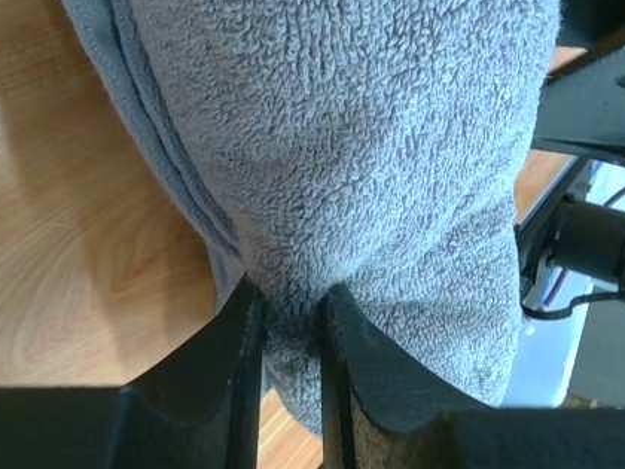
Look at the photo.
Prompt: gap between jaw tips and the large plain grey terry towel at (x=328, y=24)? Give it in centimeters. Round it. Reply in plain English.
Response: The distance separating the large plain grey terry towel at (x=328, y=24) from the fingertips is 7 cm.

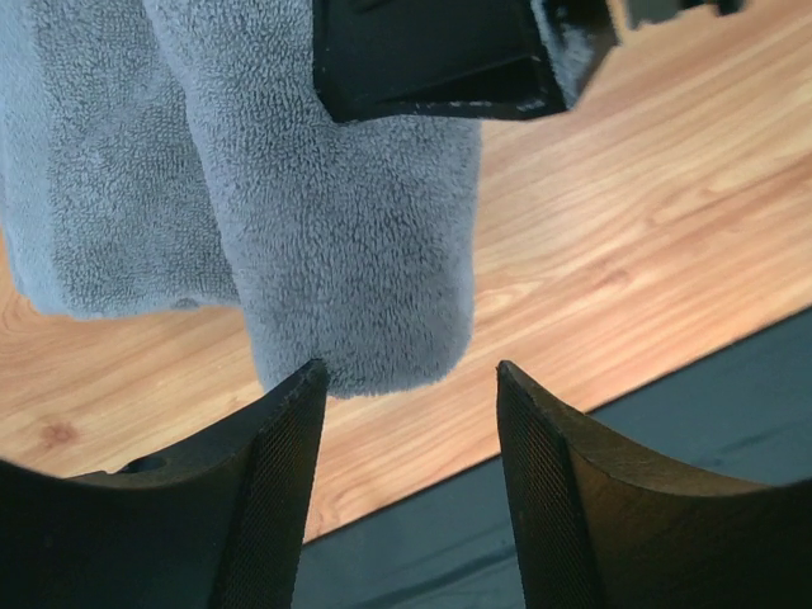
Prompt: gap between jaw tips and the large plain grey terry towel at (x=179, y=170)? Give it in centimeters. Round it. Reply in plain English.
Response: The distance separating the large plain grey terry towel at (x=179, y=170) from the fingertips is 10 cm.

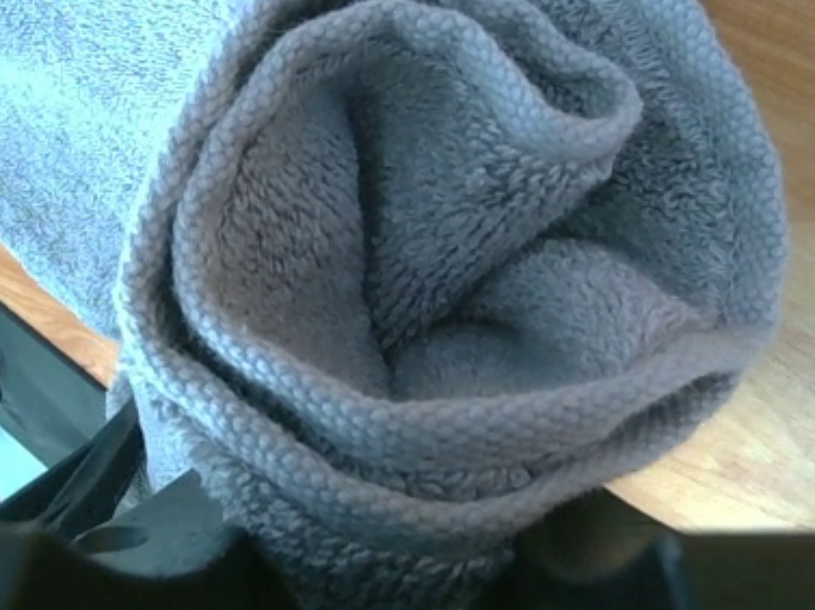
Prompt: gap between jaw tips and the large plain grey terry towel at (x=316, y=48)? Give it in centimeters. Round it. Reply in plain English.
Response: The distance separating the large plain grey terry towel at (x=316, y=48) from the fingertips is 7 cm.

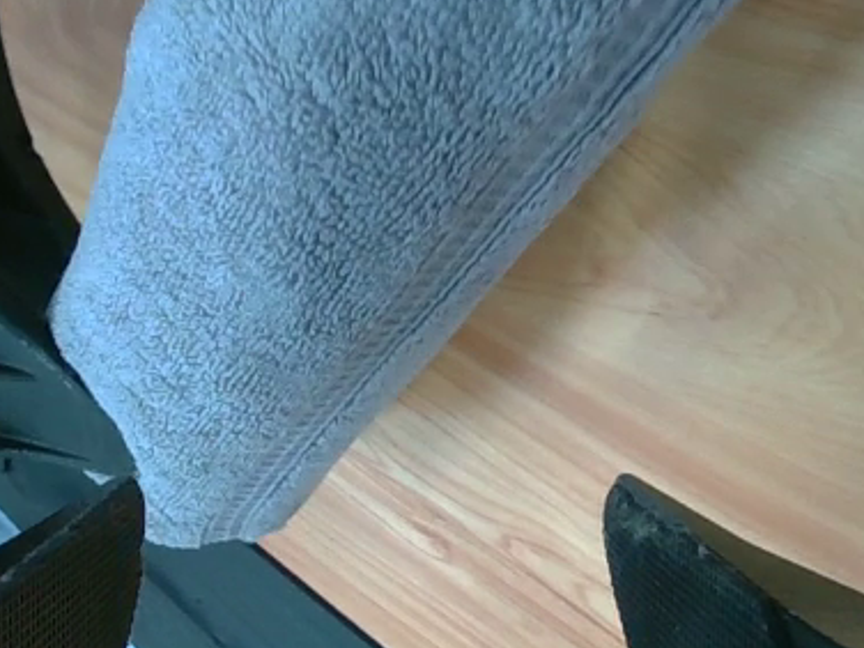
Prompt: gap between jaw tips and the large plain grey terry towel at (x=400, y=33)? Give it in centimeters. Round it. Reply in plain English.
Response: The distance separating the large plain grey terry towel at (x=400, y=33) from the fingertips is 7 cm.

